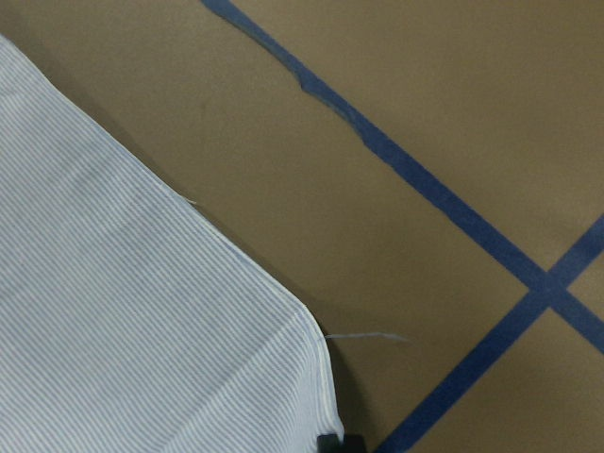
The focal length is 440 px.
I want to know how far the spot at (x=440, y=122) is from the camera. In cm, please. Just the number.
20.1

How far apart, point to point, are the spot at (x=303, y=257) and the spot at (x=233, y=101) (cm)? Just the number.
8.6

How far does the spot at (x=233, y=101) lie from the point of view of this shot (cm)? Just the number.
22.0

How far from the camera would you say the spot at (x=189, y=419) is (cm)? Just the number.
20.1

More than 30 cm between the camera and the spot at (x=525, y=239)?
No.

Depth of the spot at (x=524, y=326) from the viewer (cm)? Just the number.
18.7

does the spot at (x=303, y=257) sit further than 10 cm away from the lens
Yes.

